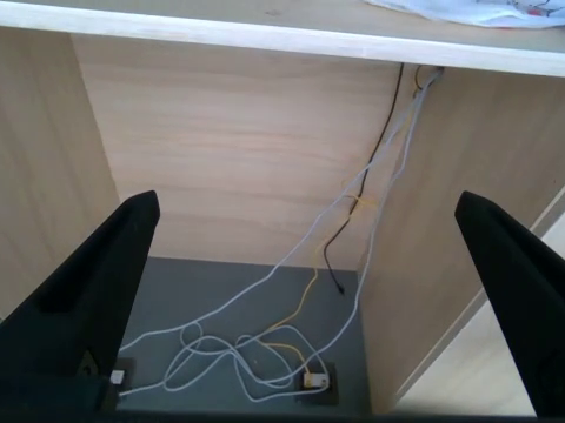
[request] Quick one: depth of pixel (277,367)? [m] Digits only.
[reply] 1.090
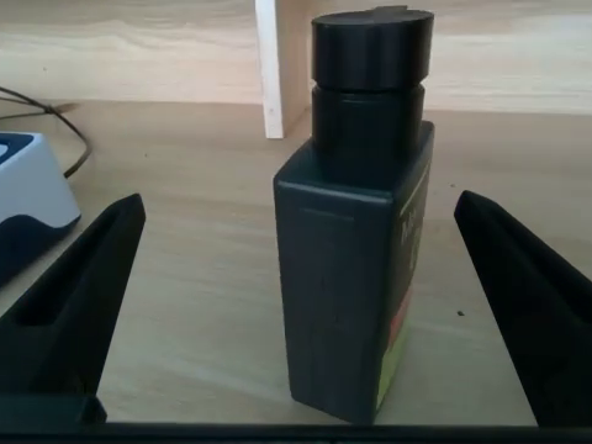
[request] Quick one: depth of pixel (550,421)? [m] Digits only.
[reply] 0.081
